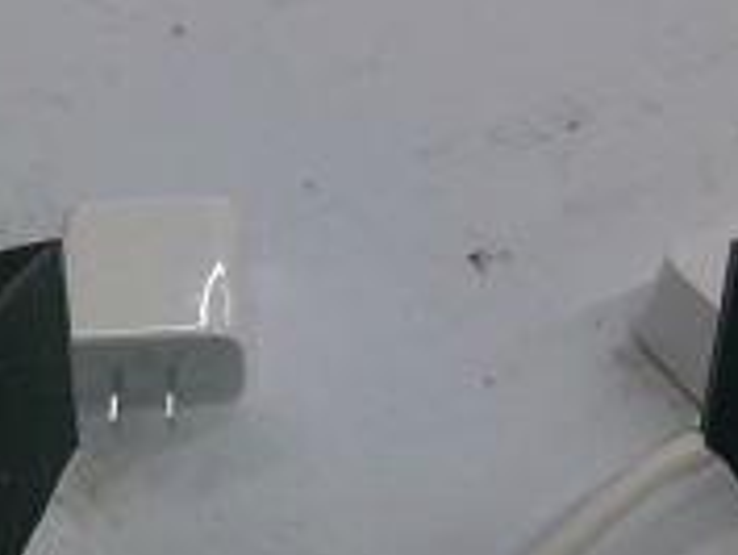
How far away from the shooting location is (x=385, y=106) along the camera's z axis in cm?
31.4

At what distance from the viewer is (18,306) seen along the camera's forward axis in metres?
0.088

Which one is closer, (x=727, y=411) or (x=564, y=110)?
(x=727, y=411)

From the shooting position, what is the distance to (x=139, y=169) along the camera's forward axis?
28.3 cm

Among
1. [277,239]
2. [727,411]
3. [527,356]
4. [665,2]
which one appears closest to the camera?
[727,411]

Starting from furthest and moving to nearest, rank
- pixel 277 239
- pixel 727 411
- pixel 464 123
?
pixel 464 123 > pixel 277 239 > pixel 727 411

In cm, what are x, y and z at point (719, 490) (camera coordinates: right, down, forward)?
(8.2, 5.0, 21.8)

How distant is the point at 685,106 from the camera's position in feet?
1.063

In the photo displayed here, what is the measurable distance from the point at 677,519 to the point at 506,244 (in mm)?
93

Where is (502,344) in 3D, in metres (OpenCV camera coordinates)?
(0.035, 0.018, 0.244)

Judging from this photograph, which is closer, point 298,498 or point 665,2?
point 298,498

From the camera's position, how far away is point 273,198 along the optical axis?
0.278 meters

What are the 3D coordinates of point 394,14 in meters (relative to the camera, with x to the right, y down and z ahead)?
(0.009, -0.102, 0.355)

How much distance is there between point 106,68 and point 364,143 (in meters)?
0.100

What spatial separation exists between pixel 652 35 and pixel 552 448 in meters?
0.199

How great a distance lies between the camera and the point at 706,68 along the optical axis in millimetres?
341

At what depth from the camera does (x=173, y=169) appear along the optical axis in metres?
0.284

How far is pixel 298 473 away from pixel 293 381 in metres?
0.027

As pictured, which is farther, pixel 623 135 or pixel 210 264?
pixel 623 135

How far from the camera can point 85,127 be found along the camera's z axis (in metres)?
0.296

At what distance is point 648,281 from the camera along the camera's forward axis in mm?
264

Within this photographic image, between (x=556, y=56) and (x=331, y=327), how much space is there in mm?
158
